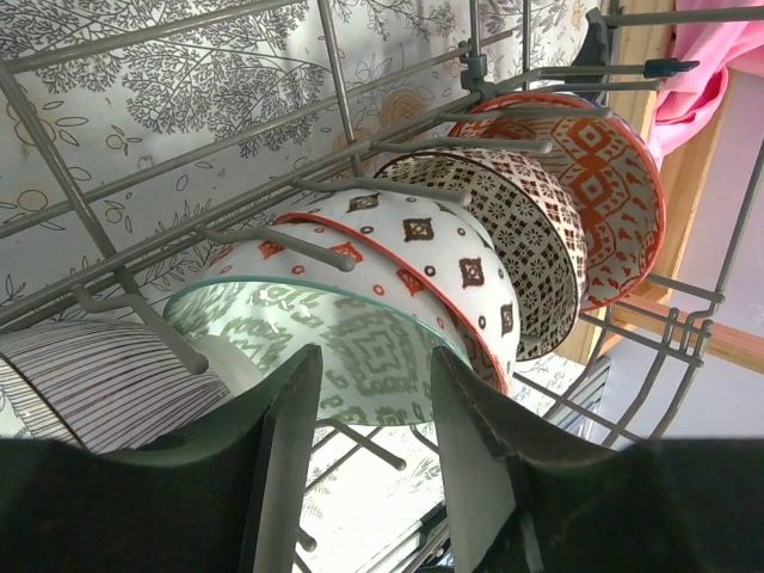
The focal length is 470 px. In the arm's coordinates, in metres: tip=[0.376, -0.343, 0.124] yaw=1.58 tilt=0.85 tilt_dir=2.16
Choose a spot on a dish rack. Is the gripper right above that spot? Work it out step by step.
Dish rack: pixel (117, 267)
Where the gripper would land: (246, 275)
Offset right in the picture ≈ -0.050 m
Offset up in the picture ≈ 0.020 m
Picture right, in the arm's axes = (cos(yaw), sin(yaw)) = (cos(1.58), sin(1.58)) = (-0.009, 1.000)
Picture up, in the arm's axes = (-sin(yaw), cos(yaw)) = (-1.000, -0.009)
Move = offset right × picture right + offset up × picture up = -0.050 × (-0.009, 1.000) + 0.020 × (-1.000, -0.009) = (-0.020, -0.050) m
Goal = tip + move = (0.376, -0.343) + (-0.020, -0.050) = (0.356, -0.393) m
Distance to move = √((-0.020)² + (-0.050)²) = 0.054 m
Lined up (within 0.02 m)? 0.054 ≥ 0.02, so no
